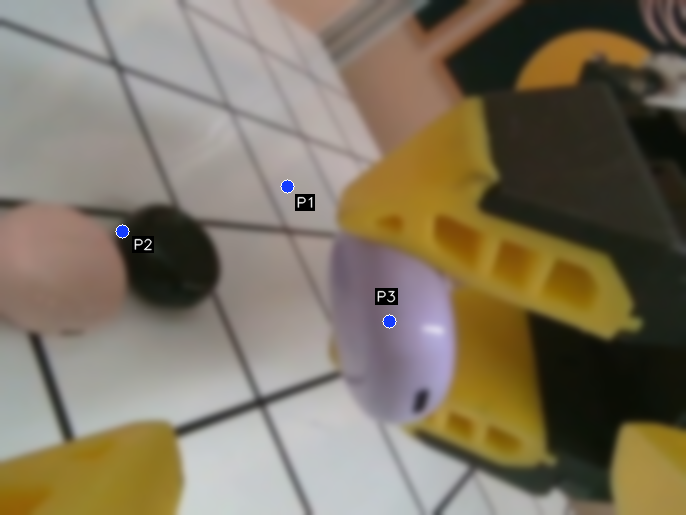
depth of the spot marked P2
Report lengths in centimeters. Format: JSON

{"answer_cm": 25.6}

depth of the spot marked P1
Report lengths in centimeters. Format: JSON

{"answer_cm": 43.7}

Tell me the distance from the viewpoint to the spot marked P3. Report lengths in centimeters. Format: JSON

{"answer_cm": 12.0}

